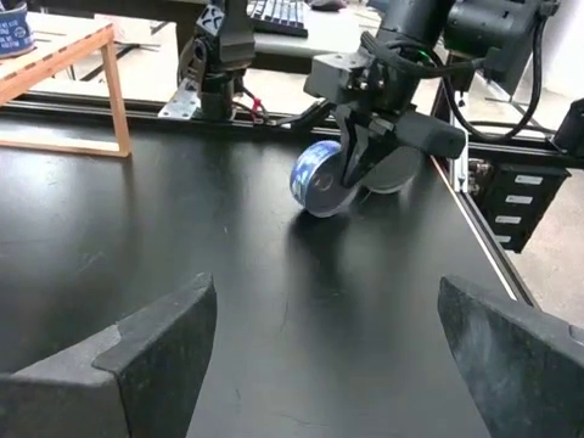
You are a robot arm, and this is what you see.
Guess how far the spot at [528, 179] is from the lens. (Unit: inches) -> The range from the camera to the spot at [528, 179] is 25.4 inches.
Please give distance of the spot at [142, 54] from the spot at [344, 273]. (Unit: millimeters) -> A string stretched from the spot at [142, 54] to the spot at [344, 273] would measure 3610 millimeters.
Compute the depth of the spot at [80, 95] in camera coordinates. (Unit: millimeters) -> Relative to the camera, the spot at [80, 95] sits at a depth of 649 millimeters.
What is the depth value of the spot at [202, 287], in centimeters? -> The spot at [202, 287] lies at roughly 9.4 centimeters from the camera.
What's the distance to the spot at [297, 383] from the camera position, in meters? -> The spot at [297, 383] lies at roughly 0.296 meters from the camera.
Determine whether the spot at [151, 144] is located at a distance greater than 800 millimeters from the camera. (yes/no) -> No
